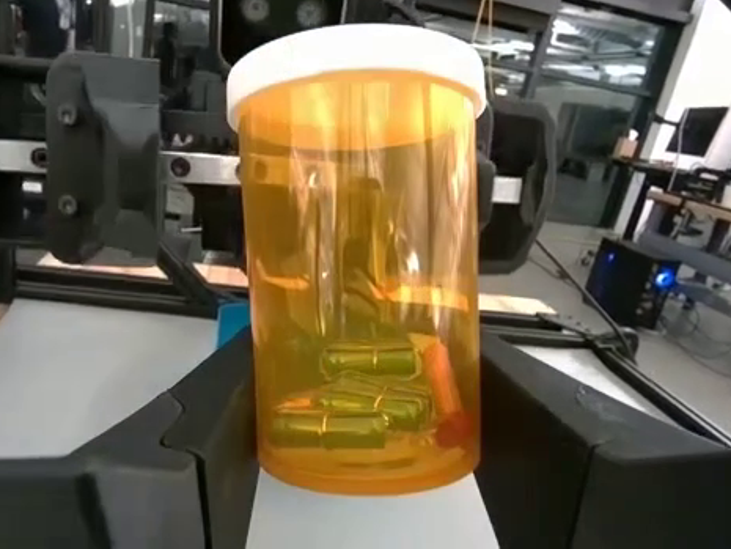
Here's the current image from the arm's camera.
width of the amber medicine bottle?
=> roughly 0.039 meters
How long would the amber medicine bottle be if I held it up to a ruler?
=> I'd say 0.072 meters.
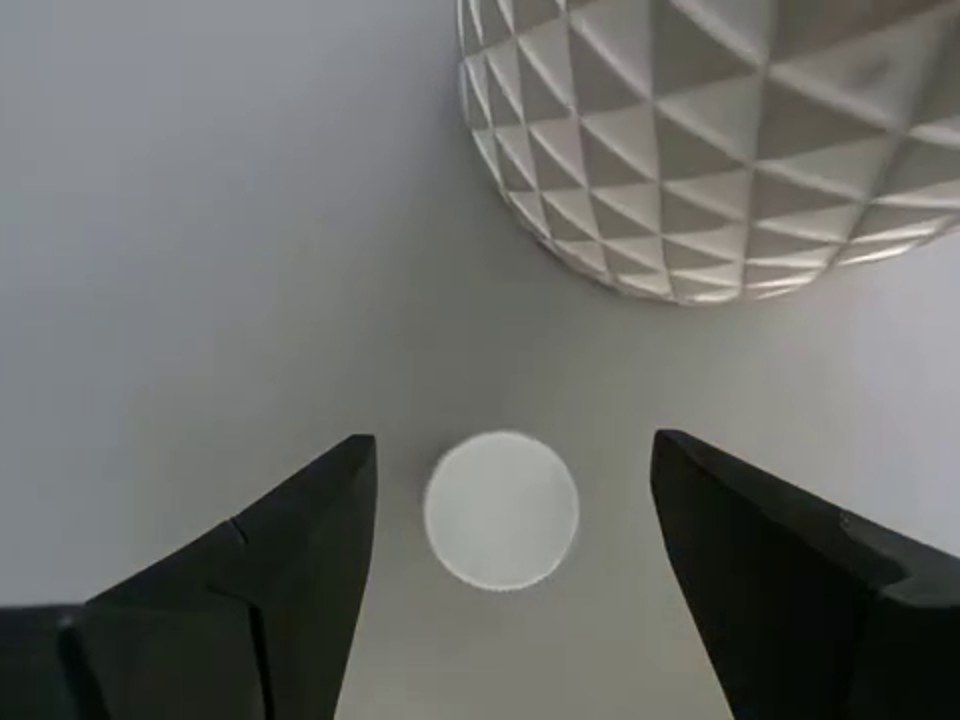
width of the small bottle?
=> roughly 0.028 meters
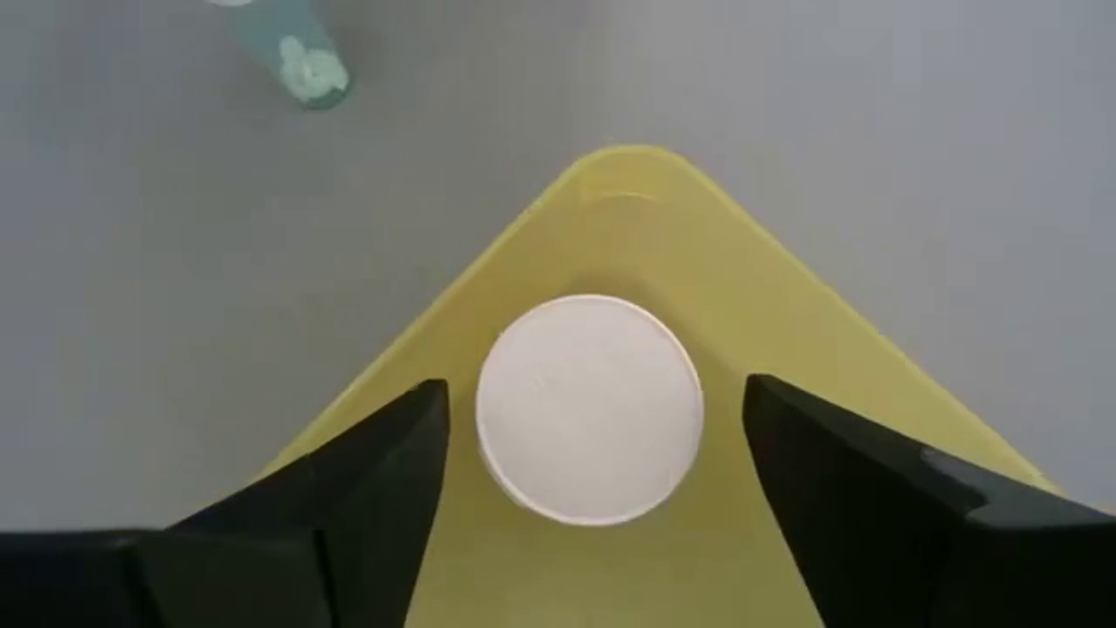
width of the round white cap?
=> roughly 0.046 meters
